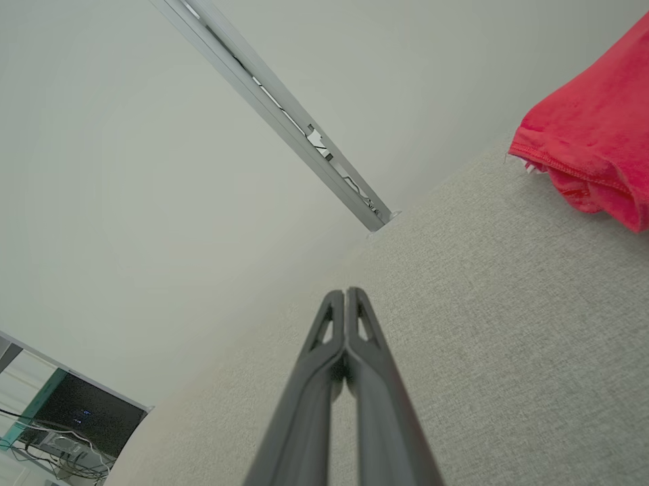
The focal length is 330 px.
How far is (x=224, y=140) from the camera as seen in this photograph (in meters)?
0.713

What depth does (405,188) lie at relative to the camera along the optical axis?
2.454 feet

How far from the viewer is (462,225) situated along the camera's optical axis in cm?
32.2

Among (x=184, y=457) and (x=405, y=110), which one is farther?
(x=405, y=110)

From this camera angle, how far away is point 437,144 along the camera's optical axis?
2.287 feet

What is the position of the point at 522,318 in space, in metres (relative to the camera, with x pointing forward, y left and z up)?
(0.204, -0.127, -0.048)

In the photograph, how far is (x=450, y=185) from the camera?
417mm

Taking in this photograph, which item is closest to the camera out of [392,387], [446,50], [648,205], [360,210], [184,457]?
[392,387]

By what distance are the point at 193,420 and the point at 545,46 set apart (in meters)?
0.849

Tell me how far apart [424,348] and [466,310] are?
42 mm

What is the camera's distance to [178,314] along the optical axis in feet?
3.058

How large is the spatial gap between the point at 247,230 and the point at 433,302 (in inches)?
23.88

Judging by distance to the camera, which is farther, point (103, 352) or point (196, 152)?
point (103, 352)

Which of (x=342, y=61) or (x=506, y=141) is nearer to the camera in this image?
(x=506, y=141)

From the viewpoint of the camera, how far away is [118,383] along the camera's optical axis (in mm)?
1078

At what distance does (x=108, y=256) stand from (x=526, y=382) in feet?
3.089

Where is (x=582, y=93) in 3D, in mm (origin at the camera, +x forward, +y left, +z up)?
(227, -179, 104)

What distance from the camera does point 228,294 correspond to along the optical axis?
0.893 metres

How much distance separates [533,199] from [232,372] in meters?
0.417

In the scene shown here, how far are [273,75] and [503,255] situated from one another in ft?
1.873

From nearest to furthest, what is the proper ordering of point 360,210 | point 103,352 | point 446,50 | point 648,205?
point 648,205, point 446,50, point 360,210, point 103,352

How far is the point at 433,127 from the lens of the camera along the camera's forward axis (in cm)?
68.2

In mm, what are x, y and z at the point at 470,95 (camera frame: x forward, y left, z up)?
(650, -281, 284)
